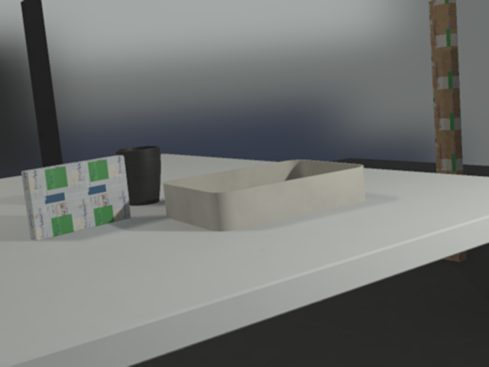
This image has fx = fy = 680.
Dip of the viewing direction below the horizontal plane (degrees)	9
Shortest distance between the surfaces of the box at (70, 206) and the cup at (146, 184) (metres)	0.07
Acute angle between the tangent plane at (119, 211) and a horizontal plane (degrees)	90
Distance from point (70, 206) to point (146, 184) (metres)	0.16
